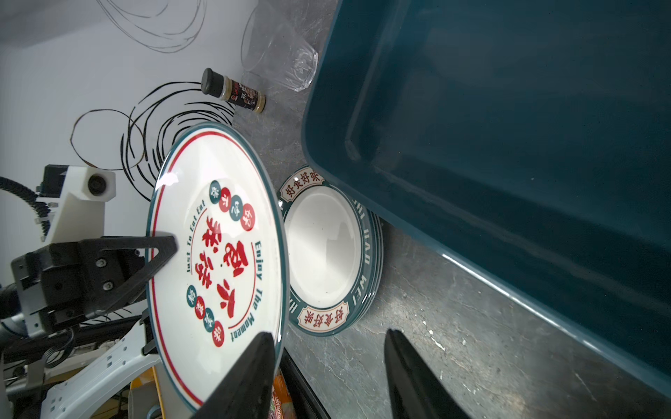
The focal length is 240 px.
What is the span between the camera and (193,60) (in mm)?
538

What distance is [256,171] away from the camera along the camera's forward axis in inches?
5.50

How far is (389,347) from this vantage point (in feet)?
0.291

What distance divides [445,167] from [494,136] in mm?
43

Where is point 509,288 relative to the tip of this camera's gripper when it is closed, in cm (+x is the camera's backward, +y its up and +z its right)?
(-3.3, 0.9, 10.0)

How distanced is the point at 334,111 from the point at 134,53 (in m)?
0.484

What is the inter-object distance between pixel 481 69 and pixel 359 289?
222 millimetres

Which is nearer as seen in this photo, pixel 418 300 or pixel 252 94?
pixel 418 300

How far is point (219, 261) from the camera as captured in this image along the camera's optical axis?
0.620 feet

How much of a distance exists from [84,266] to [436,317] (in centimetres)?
32.3

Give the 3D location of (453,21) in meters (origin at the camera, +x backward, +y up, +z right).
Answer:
(-0.219, 0.162, 0.117)

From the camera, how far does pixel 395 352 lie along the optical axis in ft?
0.265

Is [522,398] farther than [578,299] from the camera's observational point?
Yes

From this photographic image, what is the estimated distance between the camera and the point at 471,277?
0.204 meters

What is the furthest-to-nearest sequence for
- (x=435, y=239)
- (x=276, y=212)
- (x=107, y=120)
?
(x=107, y=120), (x=435, y=239), (x=276, y=212)

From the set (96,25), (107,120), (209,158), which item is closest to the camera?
(209,158)

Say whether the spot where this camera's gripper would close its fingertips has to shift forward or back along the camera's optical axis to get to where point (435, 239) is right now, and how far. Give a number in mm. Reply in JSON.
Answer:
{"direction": "forward", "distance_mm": 66}

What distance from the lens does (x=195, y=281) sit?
8.29 inches

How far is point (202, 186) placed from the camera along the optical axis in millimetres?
197

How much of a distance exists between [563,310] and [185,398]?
263mm

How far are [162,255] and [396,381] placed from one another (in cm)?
23.2

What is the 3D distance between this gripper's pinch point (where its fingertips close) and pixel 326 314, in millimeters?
202

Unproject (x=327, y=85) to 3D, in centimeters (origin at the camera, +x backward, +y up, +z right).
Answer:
(-25.5, 12.4, -0.1)

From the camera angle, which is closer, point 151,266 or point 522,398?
point 522,398

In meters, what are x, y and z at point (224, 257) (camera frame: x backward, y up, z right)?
(-0.186, -0.037, -0.082)

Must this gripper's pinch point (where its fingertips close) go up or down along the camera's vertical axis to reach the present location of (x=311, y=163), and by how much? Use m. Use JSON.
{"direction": "up", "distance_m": 0.093}

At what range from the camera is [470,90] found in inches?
8.14
